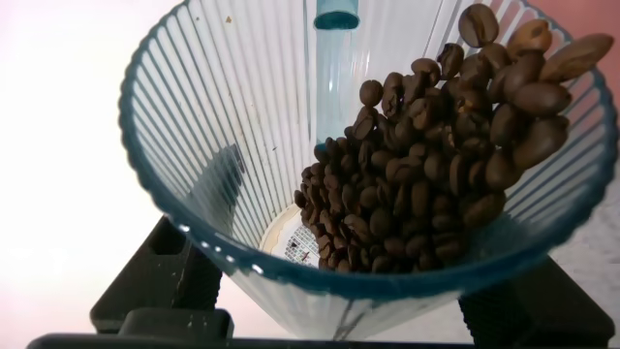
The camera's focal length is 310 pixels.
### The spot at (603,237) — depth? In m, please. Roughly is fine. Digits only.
0.17

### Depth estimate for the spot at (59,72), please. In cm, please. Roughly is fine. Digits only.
25

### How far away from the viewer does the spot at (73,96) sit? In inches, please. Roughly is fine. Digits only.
10

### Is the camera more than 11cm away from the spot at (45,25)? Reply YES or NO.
YES

